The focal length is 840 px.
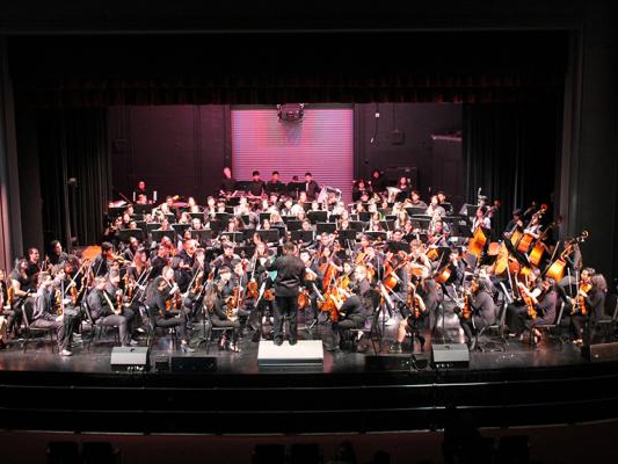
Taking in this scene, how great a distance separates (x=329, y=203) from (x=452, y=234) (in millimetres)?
3120

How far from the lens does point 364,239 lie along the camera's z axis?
41.2 ft

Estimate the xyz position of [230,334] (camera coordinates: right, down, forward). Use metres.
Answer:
(-1.09, 1.42, 11.65)

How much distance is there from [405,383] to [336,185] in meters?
13.0

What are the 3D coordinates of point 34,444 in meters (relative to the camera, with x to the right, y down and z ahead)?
(-3.14, 2.43, 9.62)

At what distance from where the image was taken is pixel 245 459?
30.5 feet

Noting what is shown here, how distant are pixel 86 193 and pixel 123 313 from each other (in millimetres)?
8132

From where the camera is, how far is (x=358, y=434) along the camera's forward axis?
9874 mm

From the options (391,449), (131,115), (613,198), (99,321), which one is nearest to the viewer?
(391,449)

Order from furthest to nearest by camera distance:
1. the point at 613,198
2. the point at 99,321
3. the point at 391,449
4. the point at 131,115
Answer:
1. the point at 131,115
2. the point at 613,198
3. the point at 99,321
4. the point at 391,449

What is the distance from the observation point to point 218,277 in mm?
11980

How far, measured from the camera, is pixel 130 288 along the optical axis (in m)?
11.8

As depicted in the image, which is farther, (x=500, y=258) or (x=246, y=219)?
(x=246, y=219)

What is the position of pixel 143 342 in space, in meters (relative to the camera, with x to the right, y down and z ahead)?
(-2.30, 1.54, 11.71)

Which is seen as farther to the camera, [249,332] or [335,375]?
[249,332]

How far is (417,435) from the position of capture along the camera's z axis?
32.2 ft

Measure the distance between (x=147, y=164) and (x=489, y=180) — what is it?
8809 mm

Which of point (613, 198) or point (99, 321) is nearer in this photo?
point (99, 321)

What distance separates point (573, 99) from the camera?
549 inches

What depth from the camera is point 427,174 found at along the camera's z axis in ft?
72.7

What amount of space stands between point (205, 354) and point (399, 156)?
12217 mm

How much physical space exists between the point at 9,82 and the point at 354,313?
7091 millimetres

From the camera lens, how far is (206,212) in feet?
51.2
